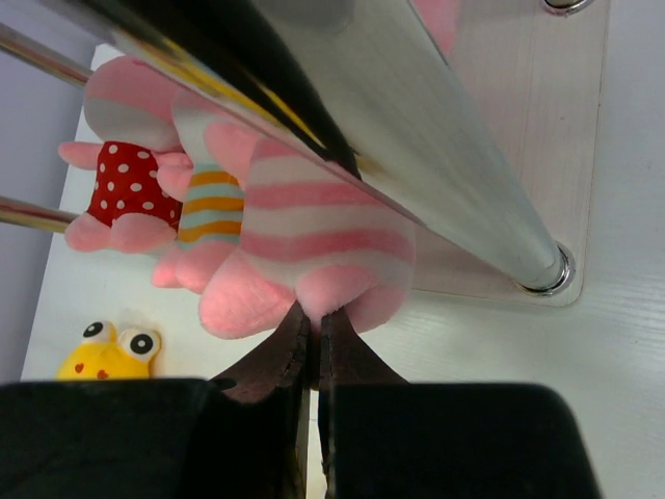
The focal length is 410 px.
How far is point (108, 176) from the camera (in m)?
0.345
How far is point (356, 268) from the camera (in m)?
0.136
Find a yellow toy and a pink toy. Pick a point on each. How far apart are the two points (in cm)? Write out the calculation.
Yellow toy: pixel (107, 356), depth ≈ 44.2 cm
Pink toy: pixel (132, 217), depth ≈ 33.2 cm
Difference in the image plane ≈ 16.3 cm
Depth difference = 44.2 - 33.2 = 11.0 cm
Straight-line distance = sqrt(difference in the image plane^2 + depth difference^2) = sqrt(16.3^2 + 11.0^2) = 19.7 cm
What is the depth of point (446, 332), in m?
0.297
